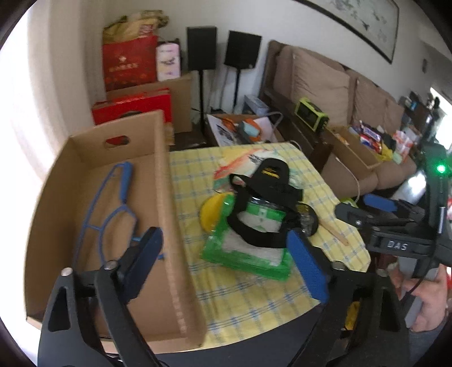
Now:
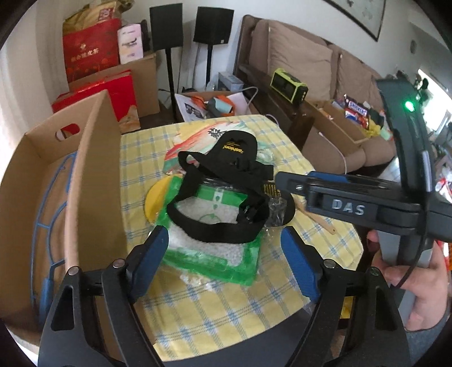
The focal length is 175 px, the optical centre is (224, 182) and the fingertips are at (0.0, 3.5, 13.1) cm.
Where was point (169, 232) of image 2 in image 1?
[225, 238]
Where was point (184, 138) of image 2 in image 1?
[228, 161]
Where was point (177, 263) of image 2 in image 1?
[231, 263]
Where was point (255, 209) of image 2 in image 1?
[292, 223]
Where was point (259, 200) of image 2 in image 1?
[295, 216]
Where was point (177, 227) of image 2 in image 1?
[235, 234]
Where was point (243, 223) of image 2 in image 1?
[283, 233]
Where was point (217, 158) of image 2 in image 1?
[259, 181]
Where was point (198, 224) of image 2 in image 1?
[254, 232]
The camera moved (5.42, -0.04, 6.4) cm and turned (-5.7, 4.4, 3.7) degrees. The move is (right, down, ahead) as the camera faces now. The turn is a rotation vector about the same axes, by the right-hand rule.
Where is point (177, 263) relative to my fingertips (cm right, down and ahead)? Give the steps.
In image 1: (231, 263)
Lens distortion: too large to triangulate
Estimated depth ≈ 18.5 cm
Right of the camera ≈ -5.5 cm
Down from the camera ≈ 9.7 cm
Offset = (right, down, depth) - fingertips = (-5.5, 9.7, 18.5) - (0.0, 3.5, 13.1) = (-5.5, 6.2, 5.4) cm
Between the fingers? no
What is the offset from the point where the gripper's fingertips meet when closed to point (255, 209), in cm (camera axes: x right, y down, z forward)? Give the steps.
In image 1: (292, 223)
Lens distortion: too large to triangulate
Estimated depth ≈ 20.9 cm
Right of the camera = (x - centre x) * depth / focal length = (255 - 224) * 20.9 / 175 = 3.7 cm
Down from the camera = (y - centre y) * depth / focal length = (209 - 182) * 20.9 / 175 = 3.2 cm
Offset = (right, down, depth) - fingertips = (3.7, 3.2, 20.9) - (0.0, 3.5, 13.1) = (3.7, -0.3, 7.8) cm
Between the fingers? no
